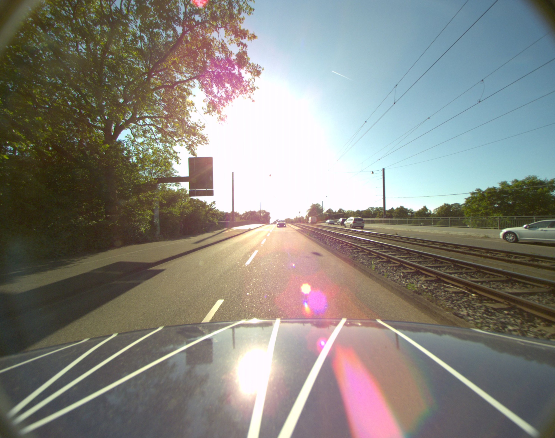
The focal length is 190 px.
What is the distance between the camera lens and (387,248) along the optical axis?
922 cm

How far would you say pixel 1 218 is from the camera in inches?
252

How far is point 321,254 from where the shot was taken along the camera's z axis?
28.6ft

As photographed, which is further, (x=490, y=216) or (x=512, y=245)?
(x=490, y=216)

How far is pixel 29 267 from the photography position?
6660 mm

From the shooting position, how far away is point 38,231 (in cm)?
718

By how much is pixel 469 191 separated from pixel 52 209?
38.6m

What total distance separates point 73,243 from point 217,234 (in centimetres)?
1255

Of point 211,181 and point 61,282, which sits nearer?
point 61,282

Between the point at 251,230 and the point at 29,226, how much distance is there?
21647 mm

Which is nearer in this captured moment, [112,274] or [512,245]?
[112,274]

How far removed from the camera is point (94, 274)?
19.4ft

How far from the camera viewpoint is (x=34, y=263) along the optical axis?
7110 millimetres

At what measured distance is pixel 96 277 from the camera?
5.62m

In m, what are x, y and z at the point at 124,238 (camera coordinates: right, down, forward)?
(-8.60, 0.96, 10.84)

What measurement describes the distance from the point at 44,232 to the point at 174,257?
14.9ft

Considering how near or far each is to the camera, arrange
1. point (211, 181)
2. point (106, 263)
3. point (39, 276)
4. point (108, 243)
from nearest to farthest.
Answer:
point (39, 276), point (106, 263), point (108, 243), point (211, 181)

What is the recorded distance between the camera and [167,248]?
11004 millimetres

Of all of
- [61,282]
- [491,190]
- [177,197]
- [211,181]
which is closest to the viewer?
[61,282]

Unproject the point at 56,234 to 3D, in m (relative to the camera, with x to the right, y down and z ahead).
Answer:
(-8.70, 0.52, 7.63)

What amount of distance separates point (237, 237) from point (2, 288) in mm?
14071

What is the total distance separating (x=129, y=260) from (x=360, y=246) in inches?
428

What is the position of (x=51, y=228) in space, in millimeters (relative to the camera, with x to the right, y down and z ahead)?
(-8834, 281, 7566)
